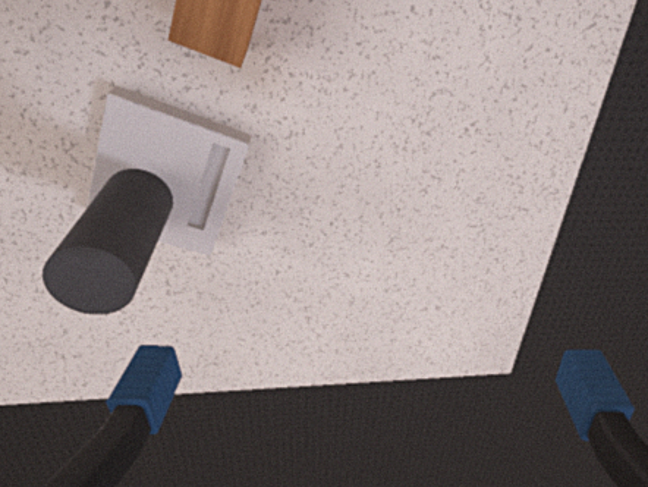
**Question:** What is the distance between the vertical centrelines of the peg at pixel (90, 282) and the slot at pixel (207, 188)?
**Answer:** 32 millimetres.

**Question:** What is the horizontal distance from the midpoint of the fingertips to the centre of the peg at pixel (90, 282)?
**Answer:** 92 millimetres.

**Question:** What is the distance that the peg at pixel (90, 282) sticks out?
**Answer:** 65 millimetres.

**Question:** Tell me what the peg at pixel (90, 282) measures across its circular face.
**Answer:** 30 millimetres.

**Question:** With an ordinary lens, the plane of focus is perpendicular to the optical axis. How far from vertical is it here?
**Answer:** 57°.

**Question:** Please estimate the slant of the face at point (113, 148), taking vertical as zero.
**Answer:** 90°.

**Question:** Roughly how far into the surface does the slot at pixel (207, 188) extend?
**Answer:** 4 millimetres.

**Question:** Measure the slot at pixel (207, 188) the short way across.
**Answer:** 8 millimetres.

